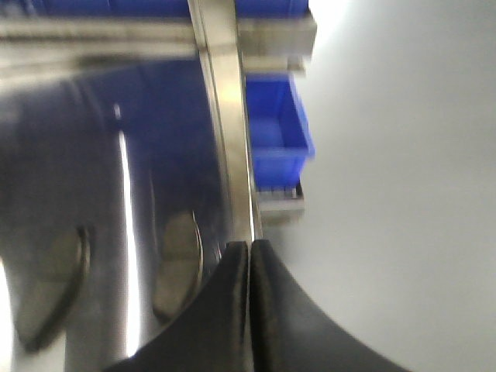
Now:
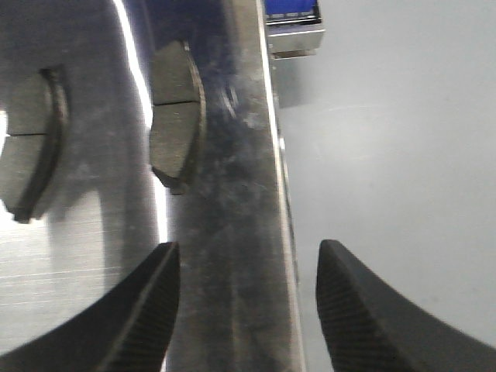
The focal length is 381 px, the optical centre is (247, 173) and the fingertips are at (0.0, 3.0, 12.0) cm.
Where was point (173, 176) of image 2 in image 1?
[172, 313]
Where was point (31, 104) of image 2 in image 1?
[64, 255]
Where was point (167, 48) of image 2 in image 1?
[179, 218]
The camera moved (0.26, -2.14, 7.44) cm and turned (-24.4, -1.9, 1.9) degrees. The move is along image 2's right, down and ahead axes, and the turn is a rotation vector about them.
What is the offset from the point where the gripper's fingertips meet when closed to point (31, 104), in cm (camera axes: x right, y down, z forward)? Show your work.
Same point in image 1: (64, 255)
Lens distortion: small
With the camera's turn undone = (64, 255) rotated by (24.4, 1.9, -1.9) degrees = (80, 96)
Parallax in x = 80 - 31 = 49 px
Pixels from centre = 80 - 247 = -167 px
Depth = (focal length × move right - pixels from centre × move ahead) / parallax = (381 × 0.26 - (-167) × 7.44) / 49 = (99.06 - (-1242.48)) / 49 = 1341.54 / 49 = 27.4 cm
Right of the camera ≈ -15.4 cm
Down from the camera ≈ -4.9 cm
Offset = (right, down, depth) - fingertips = (-15.4, -4.9, 27.4) - (0.0, 3.0, 12.0) = (-15.4, -7.9, 15.4) cm
Between the fingers? no
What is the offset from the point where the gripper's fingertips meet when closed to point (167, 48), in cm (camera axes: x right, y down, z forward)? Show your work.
Same point in image 1: (179, 218)
Lens distortion: small
With the camera's turn undone = (179, 218) rotated by (24.4, 1.9, -1.9) degrees = (188, 54)
Parallax in x = 188 - 167 = 21 px
Pixels from centre = 188 - 247 = -59 px
Depth = (focal length × move right - pixels from centre × move ahead) / parallax = (381 × 0.26 - (-59) × 7.44) / 21 = (99.06 - (-438.96)) / 21 = 538.02 / 21 = 25.6 cm
Right of the camera = (x - centre x) × depth / focal length = (167 - 247) × 25.6 / 381 = -5.4 cm
Down from the camera = (y - centre y) × depth / focal length = (48 - 173) × 25.6 / 381 = -8.4 cm
Offset = (right, down, depth) - fingertips = (-5.4, -8.4, 25.6) - (0.0, 3.0, 12.0) = (-5.4, -11.4, 13.6) cm
Between the fingers? no
